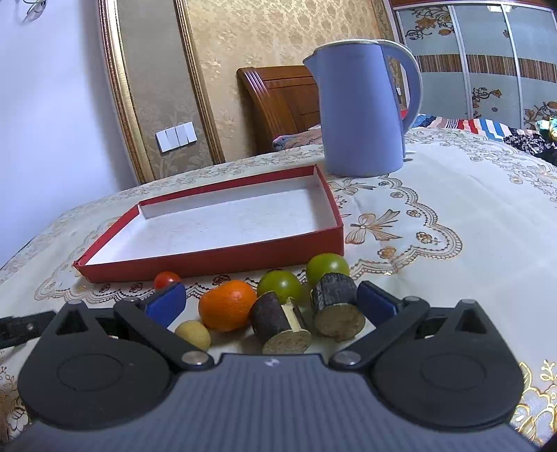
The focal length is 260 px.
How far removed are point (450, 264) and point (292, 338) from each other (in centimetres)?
15.4

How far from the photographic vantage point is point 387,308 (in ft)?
0.309

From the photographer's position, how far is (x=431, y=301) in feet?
0.521

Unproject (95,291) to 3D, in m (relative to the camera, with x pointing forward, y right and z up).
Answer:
(0.264, -0.221, -0.090)

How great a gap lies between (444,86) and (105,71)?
3.641m

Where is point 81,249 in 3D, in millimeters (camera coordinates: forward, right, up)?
(396, -362, -55)

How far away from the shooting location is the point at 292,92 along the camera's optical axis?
1.350 m

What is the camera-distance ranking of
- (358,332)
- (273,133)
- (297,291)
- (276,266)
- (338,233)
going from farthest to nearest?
(273,133) > (276,266) > (338,233) > (297,291) > (358,332)

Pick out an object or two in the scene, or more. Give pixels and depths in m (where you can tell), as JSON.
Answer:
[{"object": "small yellow fruit", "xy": [193, 335], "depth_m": 0.160}, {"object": "blue kettle", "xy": [359, 111], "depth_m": 0.375}, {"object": "small red tomato", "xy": [166, 279]}, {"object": "tabletop", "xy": [470, 195], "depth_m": 0.275}, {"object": "red box", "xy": [216, 263], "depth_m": 0.241}]

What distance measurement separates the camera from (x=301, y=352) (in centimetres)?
15.3

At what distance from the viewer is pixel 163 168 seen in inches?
40.16

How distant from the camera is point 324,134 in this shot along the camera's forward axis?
1.467ft

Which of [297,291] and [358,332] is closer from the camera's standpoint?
[358,332]

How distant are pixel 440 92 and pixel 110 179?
372.0 centimetres

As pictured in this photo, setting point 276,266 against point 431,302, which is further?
point 276,266

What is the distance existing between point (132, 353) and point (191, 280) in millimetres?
207

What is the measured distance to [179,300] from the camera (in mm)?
124

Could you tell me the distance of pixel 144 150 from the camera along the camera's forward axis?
945 mm
